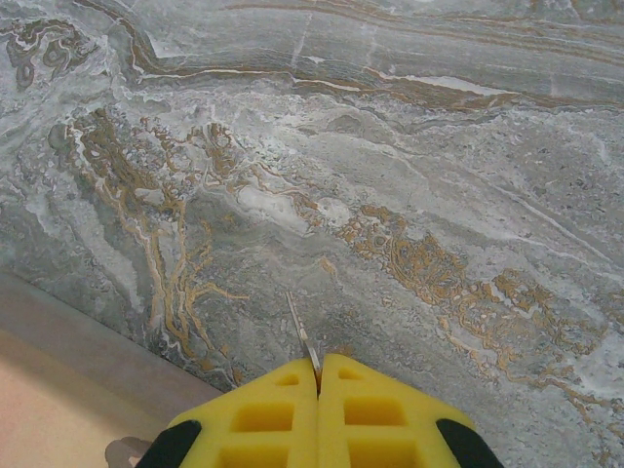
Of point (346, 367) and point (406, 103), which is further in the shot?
point (406, 103)

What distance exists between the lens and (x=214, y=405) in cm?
6.9

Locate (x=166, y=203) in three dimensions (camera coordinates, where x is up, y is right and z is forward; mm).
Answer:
(16, -74, 191)

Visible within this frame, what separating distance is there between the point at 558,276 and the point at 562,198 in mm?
38

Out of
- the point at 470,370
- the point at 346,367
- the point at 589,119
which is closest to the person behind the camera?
the point at 346,367

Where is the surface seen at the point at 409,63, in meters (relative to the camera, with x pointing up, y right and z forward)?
(0.092, 0.052, 0.204)

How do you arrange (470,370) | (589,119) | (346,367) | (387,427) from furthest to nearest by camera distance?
(589,119) → (470,370) → (346,367) → (387,427)

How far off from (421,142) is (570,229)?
3.18 inches

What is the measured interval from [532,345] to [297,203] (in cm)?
12.3

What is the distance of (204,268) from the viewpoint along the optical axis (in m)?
0.181

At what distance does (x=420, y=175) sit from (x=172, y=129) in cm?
13.2

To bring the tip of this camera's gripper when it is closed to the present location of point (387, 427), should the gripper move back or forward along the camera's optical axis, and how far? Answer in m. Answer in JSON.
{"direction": "back", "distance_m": 0.030}

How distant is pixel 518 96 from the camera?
0.196 m

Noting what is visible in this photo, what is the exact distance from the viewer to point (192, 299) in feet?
0.584

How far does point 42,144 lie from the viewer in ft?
0.670

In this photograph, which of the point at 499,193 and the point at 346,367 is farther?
the point at 499,193

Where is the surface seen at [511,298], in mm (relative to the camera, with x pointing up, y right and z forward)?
(-29, 89, 170)

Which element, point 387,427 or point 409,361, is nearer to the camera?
point 387,427

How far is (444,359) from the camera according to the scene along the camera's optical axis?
0.165 meters

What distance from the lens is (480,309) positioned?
17.0 cm

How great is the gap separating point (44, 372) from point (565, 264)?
0.232m

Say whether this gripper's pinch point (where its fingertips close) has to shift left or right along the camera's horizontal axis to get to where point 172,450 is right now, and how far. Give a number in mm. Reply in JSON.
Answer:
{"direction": "left", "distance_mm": 22}

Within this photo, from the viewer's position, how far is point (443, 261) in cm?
17.6

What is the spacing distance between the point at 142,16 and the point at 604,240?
274mm

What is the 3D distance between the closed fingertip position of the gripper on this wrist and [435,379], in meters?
0.091

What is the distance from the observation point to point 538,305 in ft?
0.553

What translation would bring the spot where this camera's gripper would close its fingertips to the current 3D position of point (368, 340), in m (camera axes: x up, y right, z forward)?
(-0.012, 0.023, 0.075)
